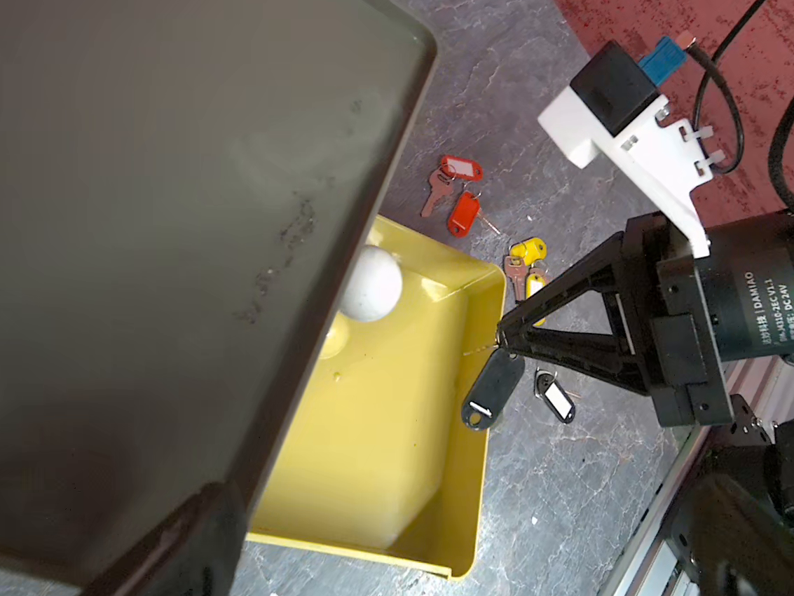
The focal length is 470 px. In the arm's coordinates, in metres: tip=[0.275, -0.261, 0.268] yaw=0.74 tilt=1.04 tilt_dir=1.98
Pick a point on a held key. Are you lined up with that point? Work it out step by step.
Held key: pixel (492, 388)
Going straight down, the gripper lands at: (266, 501)
Error right in the image ≈ 0.091 m
Error up in the image ≈ 0.051 m
Image right, in the arm's axes = (cos(yaw), sin(yaw)) = (cos(0.74), sin(0.74)) = (0.738, 0.674)
Image up, in the arm's axes = (-sin(yaw), cos(yaw)) = (-0.674, 0.738)
Move = error right · image right + error up · image up = 0.091 · (0.738, 0.674) + 0.051 · (-0.674, 0.738) = (0.033, 0.099) m
Target = tip + move = (0.275, -0.261) + (0.033, 0.099) = (0.308, -0.162) m
Distance to move = √(0.033² + 0.099²) = 0.104 m
Lined up (within 0.02 m)? 0.104 ≥ 0.02, so no
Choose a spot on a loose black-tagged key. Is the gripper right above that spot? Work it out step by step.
Loose black-tagged key: pixel (555, 399)
Going straight down, the gripper lands at: (266, 501)
Error right in the image ≈ 0.235 m
Error up in the image ≈ 0.075 m
Image right, in the arm's axes = (cos(yaw), sin(yaw)) = (cos(0.74), sin(0.74)) = (0.738, 0.674)
Image up, in the arm's axes = (-sin(yaw), cos(yaw)) = (-0.674, 0.738)
Move = error right · image right + error up · image up = 0.235 · (0.738, 0.674) + 0.075 · (-0.674, 0.738) = (0.123, 0.214) m
Target = tip + move = (0.275, -0.261) + (0.123, 0.214) = (0.398, -0.047) m
Distance to move = √(0.123² + 0.214²) = 0.247 m
Lined up (within 0.02 m)? 0.247 ≥ 0.02, so no
